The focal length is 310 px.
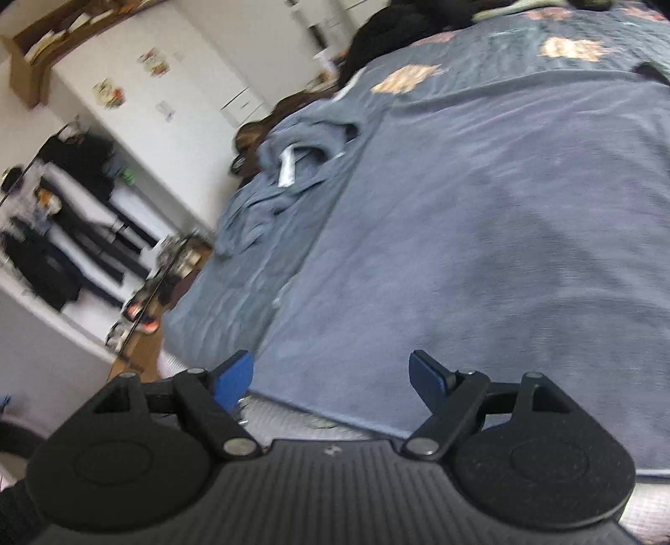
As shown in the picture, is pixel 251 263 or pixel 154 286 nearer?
pixel 251 263

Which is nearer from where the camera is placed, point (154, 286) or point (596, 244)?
point (596, 244)

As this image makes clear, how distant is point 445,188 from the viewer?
37.3 centimetres

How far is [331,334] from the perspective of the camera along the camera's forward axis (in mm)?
340

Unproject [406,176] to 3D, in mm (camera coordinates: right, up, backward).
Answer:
(110, 157, -435)

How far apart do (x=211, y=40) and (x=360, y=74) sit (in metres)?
1.573

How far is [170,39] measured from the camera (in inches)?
59.15

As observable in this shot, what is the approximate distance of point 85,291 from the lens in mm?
1585

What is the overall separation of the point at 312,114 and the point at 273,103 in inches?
76.78

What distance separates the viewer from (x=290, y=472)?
50 mm

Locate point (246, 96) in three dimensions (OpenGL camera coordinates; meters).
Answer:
(-0.678, 1.469, -2.078)

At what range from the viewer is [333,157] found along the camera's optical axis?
1.947 feet

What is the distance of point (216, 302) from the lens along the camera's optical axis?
55.4 centimetres

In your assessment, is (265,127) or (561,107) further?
(265,127)

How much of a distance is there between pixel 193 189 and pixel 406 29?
61.40 inches

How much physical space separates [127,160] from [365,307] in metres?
1.968

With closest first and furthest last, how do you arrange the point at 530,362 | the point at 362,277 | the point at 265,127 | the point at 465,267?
the point at 530,362 < the point at 465,267 < the point at 362,277 < the point at 265,127

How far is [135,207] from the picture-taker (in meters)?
1.824

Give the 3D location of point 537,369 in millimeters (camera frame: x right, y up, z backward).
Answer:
(157, -67, -195)

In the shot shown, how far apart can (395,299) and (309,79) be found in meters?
2.167

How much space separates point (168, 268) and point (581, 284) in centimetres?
216.1

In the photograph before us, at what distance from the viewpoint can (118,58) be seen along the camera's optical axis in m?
1.245

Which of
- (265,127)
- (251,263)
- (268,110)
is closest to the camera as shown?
(251,263)
